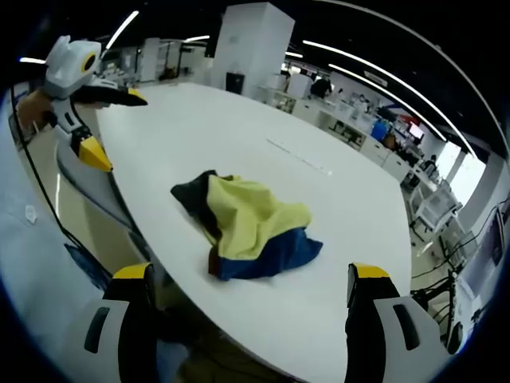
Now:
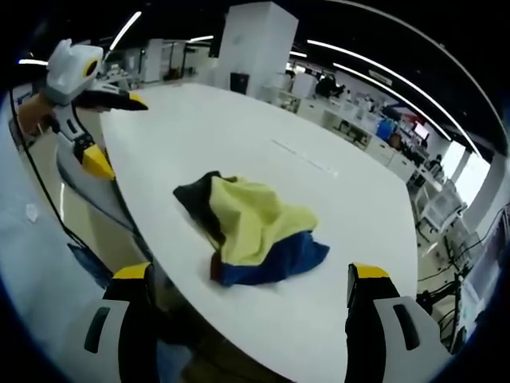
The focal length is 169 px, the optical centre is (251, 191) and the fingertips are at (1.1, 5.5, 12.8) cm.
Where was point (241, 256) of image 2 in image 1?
[237, 251]
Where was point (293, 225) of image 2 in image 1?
[288, 222]
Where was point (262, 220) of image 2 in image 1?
[258, 217]
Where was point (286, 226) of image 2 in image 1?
[281, 222]
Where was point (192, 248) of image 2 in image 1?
[190, 244]
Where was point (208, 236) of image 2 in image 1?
[205, 232]
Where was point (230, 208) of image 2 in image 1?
[227, 205]
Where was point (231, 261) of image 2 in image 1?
[228, 256]
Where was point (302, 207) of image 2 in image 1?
[296, 205]
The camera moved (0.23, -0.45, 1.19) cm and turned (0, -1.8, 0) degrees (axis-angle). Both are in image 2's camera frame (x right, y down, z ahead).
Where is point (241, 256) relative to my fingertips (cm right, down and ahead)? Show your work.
In image 1: (237, 251)
Lens distortion: small
Corrected for the turn = (237, 251) rotated by (0, 1.8, 0) degrees = (242, 251)
Disparity in y = 251 - 256 = -5 px, too small to triangulate
Depth by eye ≈ 23.1 cm
Right of the camera ≈ -1.5 cm
Down from the camera ≈ 9.3 cm
From the fingertips = (right, down, depth) - fingertips = (-1.5, 9.3, 23.1) - (1.1, 5.5, 12.8) = (-2.6, 3.8, 10.3) cm
Between the fingers? no
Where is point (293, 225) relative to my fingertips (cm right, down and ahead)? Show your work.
In image 1: (288, 222)
Lens distortion: small
Corrected for the turn = (288, 222) rotated by (0, 1.8, 0) degrees = (294, 222)
Disparity in y = 222 - 225 = -3 px, too small to triangulate
Depth by eye ≈ 30.5 cm
Right of the camera ≈ 7.8 cm
Down from the camera ≈ 6.3 cm
From the fingertips = (right, down, depth) - fingertips = (7.8, 6.3, 30.5) - (1.1, 5.5, 12.8) = (6.7, 0.8, 17.7) cm
Between the fingers? no
